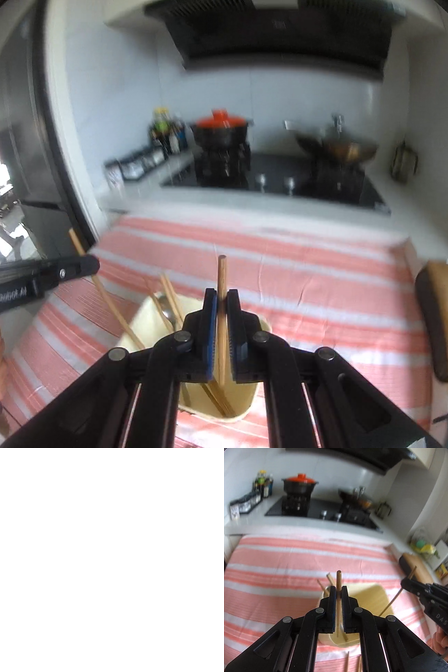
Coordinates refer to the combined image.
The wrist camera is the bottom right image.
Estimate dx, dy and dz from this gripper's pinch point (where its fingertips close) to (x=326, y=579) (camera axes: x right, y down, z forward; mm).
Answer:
(-34, 29, 227)

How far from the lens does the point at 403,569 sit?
0.538 m

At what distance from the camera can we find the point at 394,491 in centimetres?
79.2

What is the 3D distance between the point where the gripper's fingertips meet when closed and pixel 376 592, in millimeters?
166

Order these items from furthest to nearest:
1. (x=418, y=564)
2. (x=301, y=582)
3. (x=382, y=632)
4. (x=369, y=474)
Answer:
(x=369, y=474) > (x=418, y=564) > (x=301, y=582) > (x=382, y=632)

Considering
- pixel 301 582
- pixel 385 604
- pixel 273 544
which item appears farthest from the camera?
pixel 273 544

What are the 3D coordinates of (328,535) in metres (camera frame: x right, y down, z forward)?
(-0.034, -0.119, 0.503)

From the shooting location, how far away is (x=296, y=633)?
0.203ft

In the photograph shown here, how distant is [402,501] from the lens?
0.721 m

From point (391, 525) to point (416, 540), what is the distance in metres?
0.295

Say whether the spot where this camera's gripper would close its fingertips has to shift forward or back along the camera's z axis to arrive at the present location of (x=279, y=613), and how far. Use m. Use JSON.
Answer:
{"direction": "forward", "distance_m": 0.101}

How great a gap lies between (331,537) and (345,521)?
0.176 m

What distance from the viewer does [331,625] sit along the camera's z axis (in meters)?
0.068

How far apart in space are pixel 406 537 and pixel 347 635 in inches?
33.11

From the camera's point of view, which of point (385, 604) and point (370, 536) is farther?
point (370, 536)

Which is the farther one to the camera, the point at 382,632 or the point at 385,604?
the point at 385,604

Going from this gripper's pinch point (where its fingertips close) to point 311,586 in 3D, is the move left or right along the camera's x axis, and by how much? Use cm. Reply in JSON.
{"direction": "left", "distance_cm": 7.8}

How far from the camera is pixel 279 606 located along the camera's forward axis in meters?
0.244

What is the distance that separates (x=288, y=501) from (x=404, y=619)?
870 mm

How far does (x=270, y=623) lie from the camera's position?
20.3 centimetres

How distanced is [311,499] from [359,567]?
2.232 ft

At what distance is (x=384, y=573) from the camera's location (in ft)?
1.551

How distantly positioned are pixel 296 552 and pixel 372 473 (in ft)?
3.252

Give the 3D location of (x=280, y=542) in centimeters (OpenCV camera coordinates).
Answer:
(-23.7, -7.8, 41.0)

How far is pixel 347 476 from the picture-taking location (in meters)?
0.733

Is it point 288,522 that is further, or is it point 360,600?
point 288,522

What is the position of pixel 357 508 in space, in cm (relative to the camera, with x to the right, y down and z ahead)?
(14.5, -34.5, 63.9)
